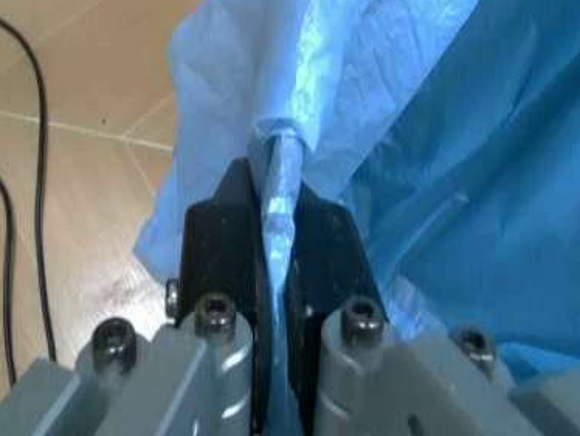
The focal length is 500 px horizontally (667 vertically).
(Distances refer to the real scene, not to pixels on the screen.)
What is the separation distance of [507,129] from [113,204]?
42.7 cm

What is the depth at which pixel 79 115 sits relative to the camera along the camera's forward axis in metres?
0.565

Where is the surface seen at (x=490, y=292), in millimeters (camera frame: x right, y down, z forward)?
(102, 28, 276)

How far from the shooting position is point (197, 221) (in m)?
0.110

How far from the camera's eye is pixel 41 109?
0.557 m

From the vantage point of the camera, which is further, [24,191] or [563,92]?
[24,191]

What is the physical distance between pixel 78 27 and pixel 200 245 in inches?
22.54

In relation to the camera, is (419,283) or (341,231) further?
(419,283)

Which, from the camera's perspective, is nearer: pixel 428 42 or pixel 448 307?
pixel 428 42

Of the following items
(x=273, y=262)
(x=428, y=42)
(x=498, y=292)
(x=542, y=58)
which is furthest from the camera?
(x=498, y=292)

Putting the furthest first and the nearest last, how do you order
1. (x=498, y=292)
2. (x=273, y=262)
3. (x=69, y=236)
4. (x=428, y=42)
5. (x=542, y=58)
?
1. (x=69, y=236)
2. (x=498, y=292)
3. (x=542, y=58)
4. (x=428, y=42)
5. (x=273, y=262)

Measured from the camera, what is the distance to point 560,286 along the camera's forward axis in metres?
0.259

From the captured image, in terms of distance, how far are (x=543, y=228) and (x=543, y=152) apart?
2.8 centimetres

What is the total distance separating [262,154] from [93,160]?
1.623ft

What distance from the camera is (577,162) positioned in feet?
0.773

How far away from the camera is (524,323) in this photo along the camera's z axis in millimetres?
272

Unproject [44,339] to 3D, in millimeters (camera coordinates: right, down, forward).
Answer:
(-256, 95, 502)

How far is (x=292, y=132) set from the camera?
0.112 meters

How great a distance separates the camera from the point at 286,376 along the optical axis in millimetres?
105

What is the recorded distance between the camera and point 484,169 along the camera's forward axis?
0.844 feet

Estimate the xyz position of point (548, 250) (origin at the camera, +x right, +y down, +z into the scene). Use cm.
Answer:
(12.0, 1.1, 25.6)

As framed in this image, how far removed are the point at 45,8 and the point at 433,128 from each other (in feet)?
1.739

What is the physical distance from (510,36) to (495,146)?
0.146 ft
